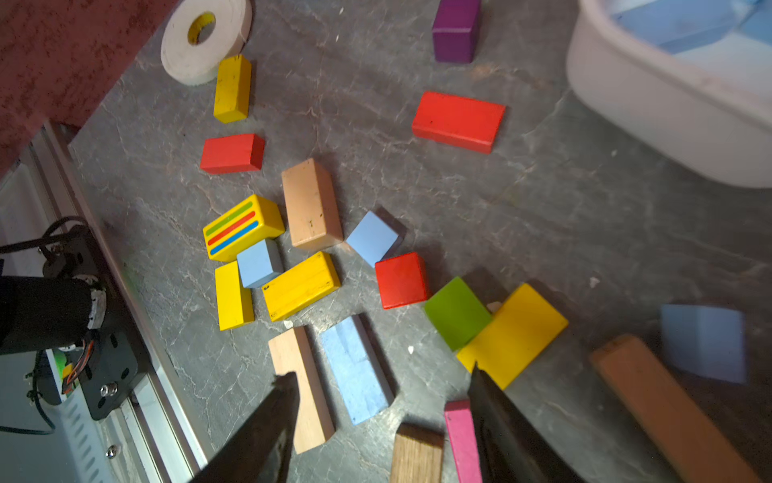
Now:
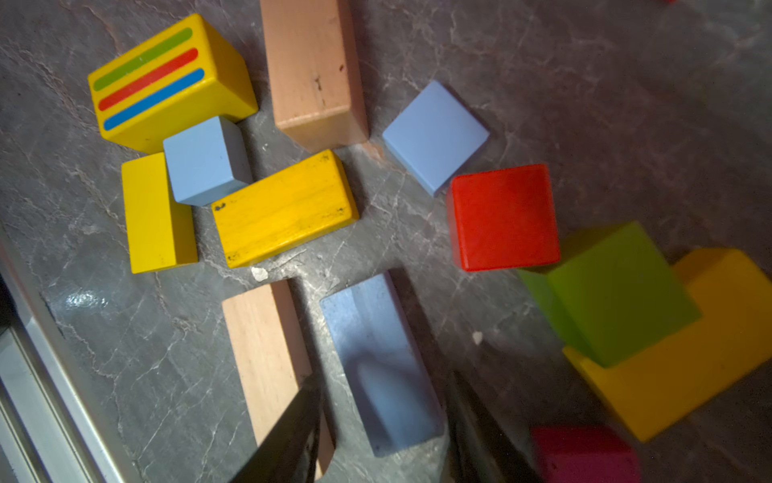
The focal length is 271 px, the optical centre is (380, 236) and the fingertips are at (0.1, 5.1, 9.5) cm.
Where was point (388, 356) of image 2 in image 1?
[357, 364]
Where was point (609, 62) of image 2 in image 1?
[462, 187]
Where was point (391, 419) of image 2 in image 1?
[361, 402]
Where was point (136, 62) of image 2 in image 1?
[226, 220]
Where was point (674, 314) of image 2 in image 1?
[480, 320]
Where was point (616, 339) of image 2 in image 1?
[455, 336]
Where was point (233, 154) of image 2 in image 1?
[272, 258]
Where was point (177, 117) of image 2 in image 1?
[244, 243]
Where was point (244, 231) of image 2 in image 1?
[279, 300]
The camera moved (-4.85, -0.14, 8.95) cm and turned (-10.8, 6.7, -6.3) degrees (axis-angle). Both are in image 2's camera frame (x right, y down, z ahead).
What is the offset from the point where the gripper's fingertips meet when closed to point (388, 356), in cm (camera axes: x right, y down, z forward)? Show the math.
Same point in image 1: (357, 364)
Lens distortion: small
Corrected for the turn = (357, 364) rotated by (10.8, -6.7, 6.3) degrees = (317, 303)
Parallax in x = 317 − 388 = -71 px
Pixels from centre = 317 − 380 = -63 px
Depth = (focal length × move right − pixels from centre × move ahead) / parallax = (271 × (-4.85) − (-63) × 8.95) / (-71) = (-1314.35 − (-563.85)) / (-71) = -750.5 / (-71) = 10.6 cm
Right of the camera ≈ 0.3 cm
Down from the camera ≈ 4.3 cm
Offset = (right, down, depth) − fingertips = (0.3, 4.3, 10.6) − (0.1, 5.1, 9.5) = (0.2, -0.8, 1.1) cm
If I closed now, would that point be between the fingertips? maybe
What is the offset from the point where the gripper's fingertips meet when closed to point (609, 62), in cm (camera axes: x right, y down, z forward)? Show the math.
Same point in image 1: (462, 187)
Lens distortion: small
Corrected for the turn = (462, 187) rotated by (10.8, -6.7, 6.3) degrees = (439, 142)
Parallax in x = 439 − 609 = -170 px
Pixels from centre = 439 − 380 = 59 px
Depth = (focal length × move right − pixels from centre × move ahead) / parallax = (271 × (-4.85) − 59 × 8.95) / (-170) = (-1314.35 − 528.05) / (-170) = -1842.4 / (-170) = 10.8 cm
Right of the camera ≈ 9.2 cm
Down from the camera ≈ -6.5 cm
Offset = (right, down, depth) − fingertips = (9.2, -6.5, 10.8) − (0.1, 5.1, 9.5) = (9.1, -11.6, 1.3) cm
If I closed now, would that point be between the fingertips? no
